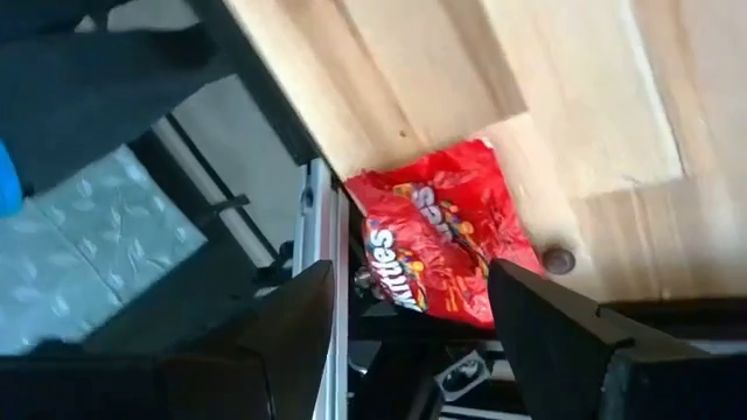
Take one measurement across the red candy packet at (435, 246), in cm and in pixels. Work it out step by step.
True size ≈ 6.7 cm
Edge pixels: (371, 267), (519, 221)
Apparent size = √((519 − 371)² + (267 − 221)²) = 155 px
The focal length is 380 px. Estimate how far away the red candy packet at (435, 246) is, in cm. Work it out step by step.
Distance from the camera = focal length × true size ÷ apparent size = 380 × 6.7 ÷ 155 = 16.4 cm
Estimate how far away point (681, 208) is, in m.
0.121
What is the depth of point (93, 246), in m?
1.345
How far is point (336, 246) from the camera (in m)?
0.184
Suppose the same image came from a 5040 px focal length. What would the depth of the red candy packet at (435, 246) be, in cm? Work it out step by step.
Distance from the camera = focal length × true size ÷ apparent size = 5040 × 6.7 ÷ 155 = 217.9 cm
